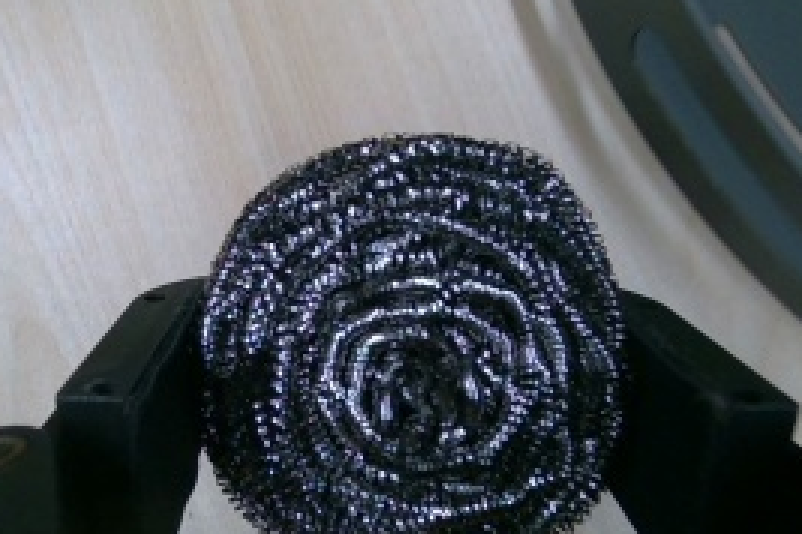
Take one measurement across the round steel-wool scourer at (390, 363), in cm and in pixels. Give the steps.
Physical size ≈ 4.6 cm
Edges: (205, 363), (620, 363)
Apparent size = 620 - 205 = 415 px
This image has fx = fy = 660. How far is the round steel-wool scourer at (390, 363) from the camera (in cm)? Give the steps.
Depth = focal length * physical size / apparent size = 660 * 4.6 / 415 = 7.3 cm
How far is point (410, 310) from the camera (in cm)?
6.8
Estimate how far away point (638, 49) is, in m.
0.157
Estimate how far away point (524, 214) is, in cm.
6.9
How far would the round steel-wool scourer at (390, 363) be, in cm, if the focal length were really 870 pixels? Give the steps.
Depth = focal length * physical size / apparent size = 870 * 4.6 / 415 = 9.6 cm
